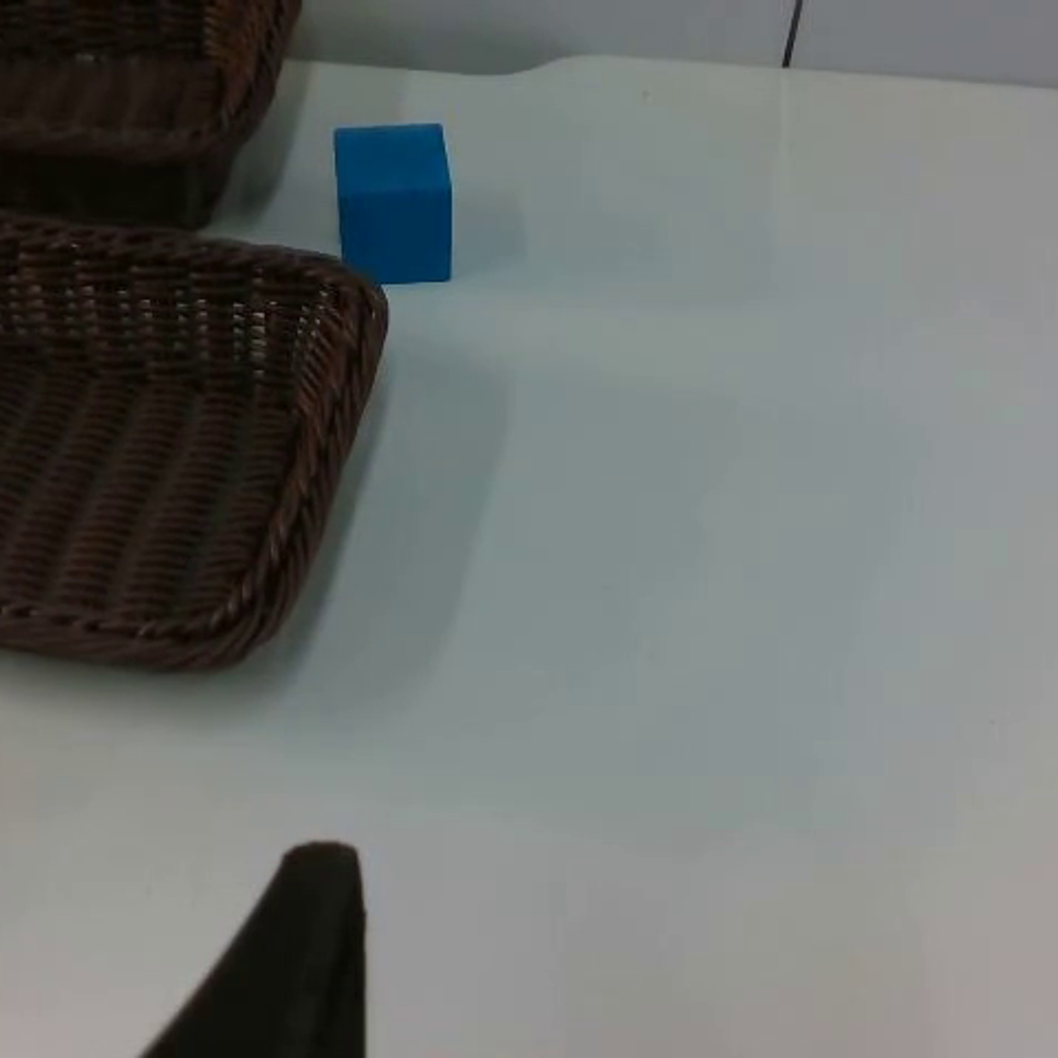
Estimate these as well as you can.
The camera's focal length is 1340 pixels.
- the blue cube width estimate: 4.9cm
